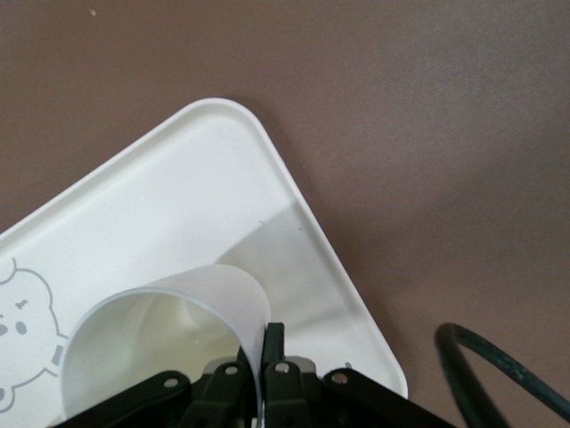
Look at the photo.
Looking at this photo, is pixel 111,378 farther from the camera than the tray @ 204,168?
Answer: No
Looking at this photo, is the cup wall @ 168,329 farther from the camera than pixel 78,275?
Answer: No
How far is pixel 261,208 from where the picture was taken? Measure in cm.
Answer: 20.8 centimeters
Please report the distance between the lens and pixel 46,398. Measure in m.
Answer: 0.246 meters
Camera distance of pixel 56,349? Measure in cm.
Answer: 24.1 centimeters
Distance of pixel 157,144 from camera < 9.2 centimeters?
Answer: No
